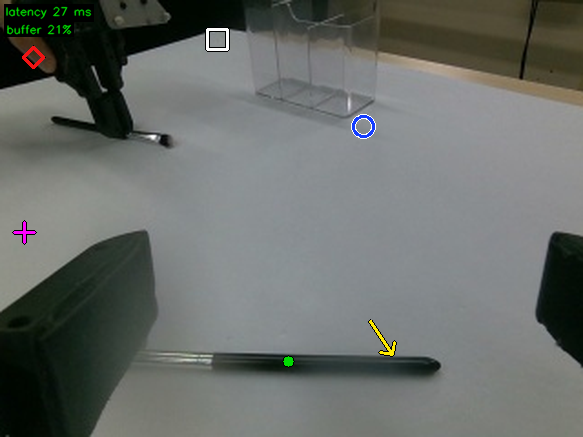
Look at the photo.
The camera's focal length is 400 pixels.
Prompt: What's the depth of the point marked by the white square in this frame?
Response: 64.9 centimetres

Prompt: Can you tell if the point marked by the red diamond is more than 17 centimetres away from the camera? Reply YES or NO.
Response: YES

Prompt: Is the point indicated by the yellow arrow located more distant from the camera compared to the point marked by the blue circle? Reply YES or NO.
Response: NO

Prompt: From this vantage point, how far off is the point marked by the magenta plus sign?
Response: 28.1 centimetres

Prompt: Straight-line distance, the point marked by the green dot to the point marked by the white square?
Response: 59.9 centimetres

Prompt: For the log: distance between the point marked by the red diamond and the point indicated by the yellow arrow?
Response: 34.2 centimetres

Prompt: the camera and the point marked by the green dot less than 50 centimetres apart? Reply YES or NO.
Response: YES

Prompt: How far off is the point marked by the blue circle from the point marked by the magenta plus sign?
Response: 28.4 centimetres

